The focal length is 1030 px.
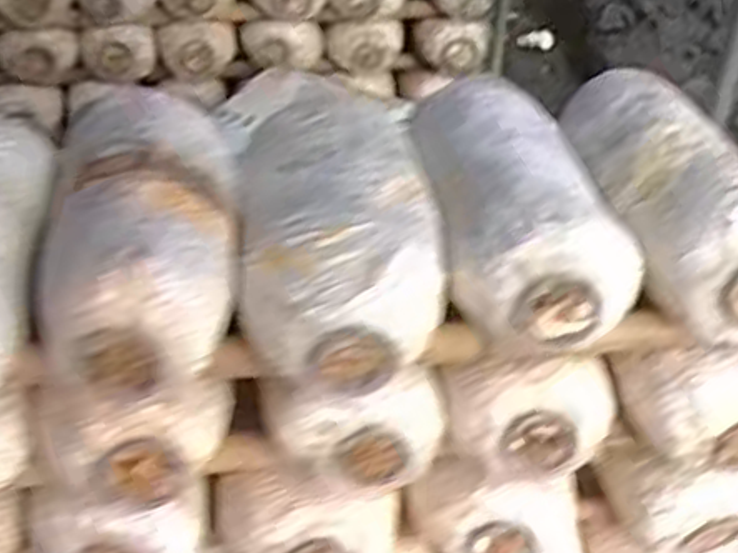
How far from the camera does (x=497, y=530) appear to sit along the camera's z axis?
3.082ft

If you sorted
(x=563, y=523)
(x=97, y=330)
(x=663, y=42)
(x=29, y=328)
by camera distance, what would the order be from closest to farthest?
(x=97, y=330), (x=29, y=328), (x=563, y=523), (x=663, y=42)

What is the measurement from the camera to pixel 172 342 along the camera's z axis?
73.7 cm

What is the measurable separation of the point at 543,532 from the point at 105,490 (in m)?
0.394

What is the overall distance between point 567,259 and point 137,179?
1.136 ft

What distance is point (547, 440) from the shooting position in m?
0.880

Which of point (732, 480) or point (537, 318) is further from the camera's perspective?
point (732, 480)

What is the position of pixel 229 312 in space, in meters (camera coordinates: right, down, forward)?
(-0.106, 0.027, 0.781)

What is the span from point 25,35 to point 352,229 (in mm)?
1312

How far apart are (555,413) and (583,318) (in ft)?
0.380

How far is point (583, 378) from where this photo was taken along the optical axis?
87.6cm

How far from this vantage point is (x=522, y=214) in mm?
798

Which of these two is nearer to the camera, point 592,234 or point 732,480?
point 592,234

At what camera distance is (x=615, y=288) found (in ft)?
2.608

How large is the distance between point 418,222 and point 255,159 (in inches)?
7.37

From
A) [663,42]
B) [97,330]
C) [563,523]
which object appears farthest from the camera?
[663,42]

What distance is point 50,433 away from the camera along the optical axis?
2.806 ft

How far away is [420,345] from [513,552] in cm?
26.2

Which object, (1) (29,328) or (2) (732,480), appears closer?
(1) (29,328)

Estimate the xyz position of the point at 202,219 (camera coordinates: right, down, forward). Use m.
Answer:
(-0.130, -0.045, 0.803)

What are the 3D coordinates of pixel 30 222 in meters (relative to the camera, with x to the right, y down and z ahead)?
(-0.272, -0.044, 0.826)

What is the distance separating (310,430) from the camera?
0.847 metres

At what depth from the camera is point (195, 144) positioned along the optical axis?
925mm
